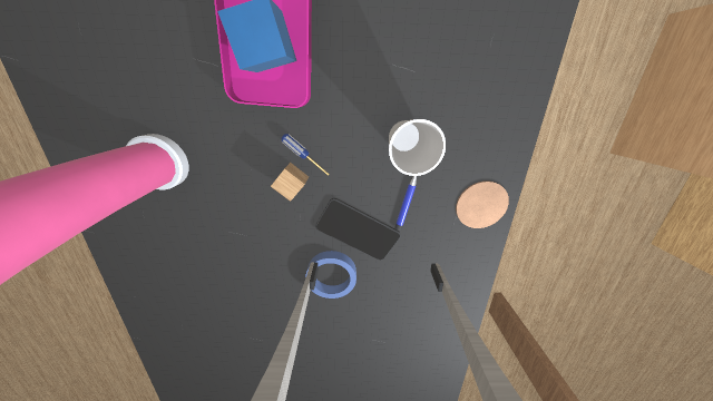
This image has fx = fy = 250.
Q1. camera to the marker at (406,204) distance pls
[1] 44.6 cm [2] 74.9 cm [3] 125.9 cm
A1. 1

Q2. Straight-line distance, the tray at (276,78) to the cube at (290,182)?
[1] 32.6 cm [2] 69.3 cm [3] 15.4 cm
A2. 3

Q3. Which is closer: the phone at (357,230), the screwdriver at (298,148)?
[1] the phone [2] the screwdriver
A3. 2

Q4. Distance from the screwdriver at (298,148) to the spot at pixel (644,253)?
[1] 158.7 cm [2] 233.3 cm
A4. 2

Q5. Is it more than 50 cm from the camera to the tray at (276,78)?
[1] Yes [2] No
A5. 2

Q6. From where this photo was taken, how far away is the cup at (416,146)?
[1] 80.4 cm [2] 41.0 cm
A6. 2

